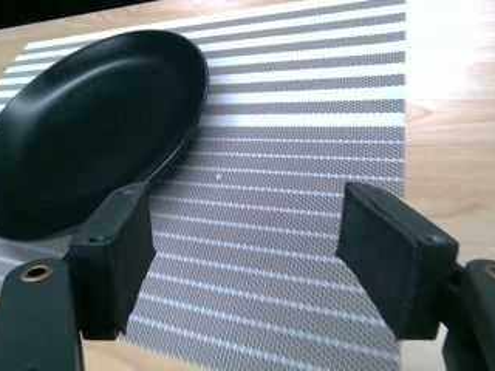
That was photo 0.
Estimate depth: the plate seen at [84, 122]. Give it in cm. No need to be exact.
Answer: 29 cm.
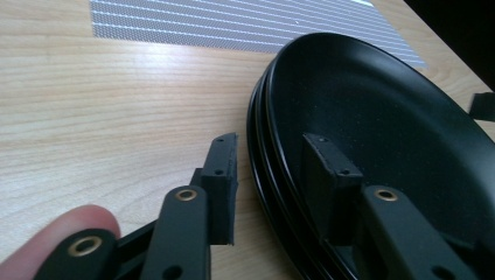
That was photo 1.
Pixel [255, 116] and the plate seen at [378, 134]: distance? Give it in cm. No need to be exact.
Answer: ~13 cm
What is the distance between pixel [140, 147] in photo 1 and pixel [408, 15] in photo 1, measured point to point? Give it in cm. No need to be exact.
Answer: That's roughly 60 cm.
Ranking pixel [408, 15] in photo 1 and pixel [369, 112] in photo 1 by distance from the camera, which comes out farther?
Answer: Pixel [408, 15] in photo 1.
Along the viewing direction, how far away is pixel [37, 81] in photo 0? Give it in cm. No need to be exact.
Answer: Close to 31 cm.
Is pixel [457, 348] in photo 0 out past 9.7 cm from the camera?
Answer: No
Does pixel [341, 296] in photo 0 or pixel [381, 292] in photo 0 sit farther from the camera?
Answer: Probably pixel [341, 296] in photo 0.
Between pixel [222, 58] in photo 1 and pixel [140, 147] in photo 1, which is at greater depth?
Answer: Farther: pixel [222, 58] in photo 1
